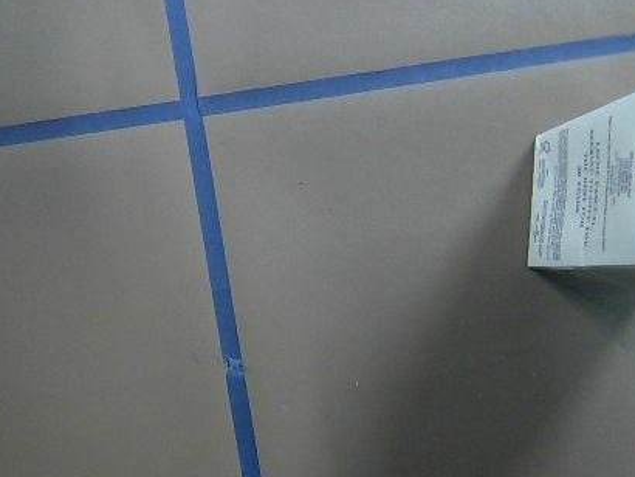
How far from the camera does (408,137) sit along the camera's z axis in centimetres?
38.2

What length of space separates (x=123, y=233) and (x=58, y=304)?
0.05 meters

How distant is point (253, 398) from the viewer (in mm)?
366

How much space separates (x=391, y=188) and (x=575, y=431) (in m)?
0.16

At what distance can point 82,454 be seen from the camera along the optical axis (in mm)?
354

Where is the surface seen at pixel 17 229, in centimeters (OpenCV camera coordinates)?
(-15.1, -0.5, 35.4)

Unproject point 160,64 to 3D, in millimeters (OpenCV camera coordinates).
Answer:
(-80, -88, 367)

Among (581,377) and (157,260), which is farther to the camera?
(581,377)

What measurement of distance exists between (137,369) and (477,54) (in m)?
0.24

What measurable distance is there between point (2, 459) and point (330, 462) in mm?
168

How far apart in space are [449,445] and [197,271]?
0.16m

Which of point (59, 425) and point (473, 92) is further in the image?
point (473, 92)

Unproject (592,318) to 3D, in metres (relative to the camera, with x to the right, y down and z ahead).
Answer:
(0.145, 0.043, 0.391)

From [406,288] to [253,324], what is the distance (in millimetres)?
82

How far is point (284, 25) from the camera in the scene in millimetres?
376

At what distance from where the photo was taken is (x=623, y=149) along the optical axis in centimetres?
30.8

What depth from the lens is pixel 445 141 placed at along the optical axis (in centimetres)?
38.5

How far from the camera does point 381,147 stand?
1.247ft

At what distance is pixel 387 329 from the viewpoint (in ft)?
1.24

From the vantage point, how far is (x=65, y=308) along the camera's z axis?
35.6 cm
